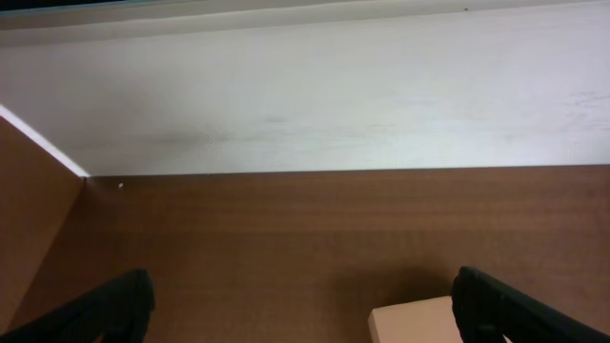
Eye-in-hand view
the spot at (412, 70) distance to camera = 48.5 centimeters
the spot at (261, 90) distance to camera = 53.3 centimeters
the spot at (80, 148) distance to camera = 69.5 centimeters
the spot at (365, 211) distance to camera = 65.4 centimeters
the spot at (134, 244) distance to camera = 66.5 centimeters
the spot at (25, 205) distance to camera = 65.1 centimeters
